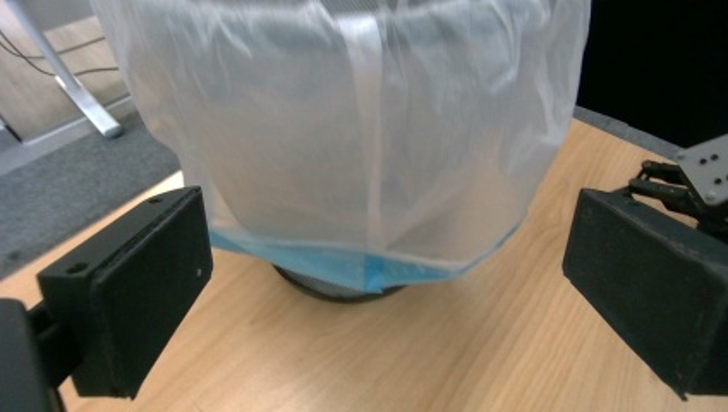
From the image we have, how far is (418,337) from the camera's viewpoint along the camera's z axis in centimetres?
32.7

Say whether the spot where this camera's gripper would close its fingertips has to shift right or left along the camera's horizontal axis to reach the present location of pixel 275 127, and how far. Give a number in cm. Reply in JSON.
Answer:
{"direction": "left", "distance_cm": 4.4}

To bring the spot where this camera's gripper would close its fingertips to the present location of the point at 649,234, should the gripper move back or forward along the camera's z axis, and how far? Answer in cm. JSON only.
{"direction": "back", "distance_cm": 4.0}

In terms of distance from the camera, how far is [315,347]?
1.050 ft

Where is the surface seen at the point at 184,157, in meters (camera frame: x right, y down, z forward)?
(-0.095, -0.026, 0.196)

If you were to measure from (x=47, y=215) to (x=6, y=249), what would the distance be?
0.445ft

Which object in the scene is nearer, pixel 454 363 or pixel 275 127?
pixel 275 127

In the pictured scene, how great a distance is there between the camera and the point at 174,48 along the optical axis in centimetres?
13.0

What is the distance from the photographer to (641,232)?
7.3cm

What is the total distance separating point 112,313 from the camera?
62 mm

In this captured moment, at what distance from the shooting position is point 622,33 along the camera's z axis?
101.9 centimetres

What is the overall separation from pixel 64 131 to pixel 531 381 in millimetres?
1728

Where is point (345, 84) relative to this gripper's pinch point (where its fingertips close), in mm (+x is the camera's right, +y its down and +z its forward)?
(-16, -43, 13)

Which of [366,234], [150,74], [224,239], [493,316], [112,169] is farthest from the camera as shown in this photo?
[112,169]

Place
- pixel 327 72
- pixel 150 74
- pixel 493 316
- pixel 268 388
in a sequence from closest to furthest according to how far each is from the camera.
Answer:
pixel 327 72 < pixel 150 74 < pixel 268 388 < pixel 493 316

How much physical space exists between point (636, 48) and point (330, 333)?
3.887 ft

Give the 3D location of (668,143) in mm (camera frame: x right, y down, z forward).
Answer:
(1031, -213, 1251)

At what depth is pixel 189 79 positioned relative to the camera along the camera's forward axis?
13.5 centimetres

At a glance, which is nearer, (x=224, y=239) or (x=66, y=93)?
(x=224, y=239)

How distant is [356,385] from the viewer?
302 mm

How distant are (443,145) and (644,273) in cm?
8.5

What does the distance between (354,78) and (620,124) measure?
1.49m

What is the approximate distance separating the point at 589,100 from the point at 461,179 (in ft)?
4.27

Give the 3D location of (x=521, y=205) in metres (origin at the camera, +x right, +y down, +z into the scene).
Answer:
(0.084, -0.001, 0.198)

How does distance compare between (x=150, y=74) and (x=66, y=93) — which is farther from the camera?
(x=66, y=93)

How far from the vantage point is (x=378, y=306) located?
0.34 meters

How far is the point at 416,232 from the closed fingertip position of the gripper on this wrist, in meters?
0.09
